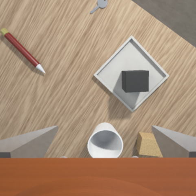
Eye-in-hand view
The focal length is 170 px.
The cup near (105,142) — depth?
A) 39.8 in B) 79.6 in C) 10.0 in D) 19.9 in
D
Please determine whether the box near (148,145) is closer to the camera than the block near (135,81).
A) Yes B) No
B
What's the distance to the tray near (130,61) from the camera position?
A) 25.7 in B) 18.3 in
B
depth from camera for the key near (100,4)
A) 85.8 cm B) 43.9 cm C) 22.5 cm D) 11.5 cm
B
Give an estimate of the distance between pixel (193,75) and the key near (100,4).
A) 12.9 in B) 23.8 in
A
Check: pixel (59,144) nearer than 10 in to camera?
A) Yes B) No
B
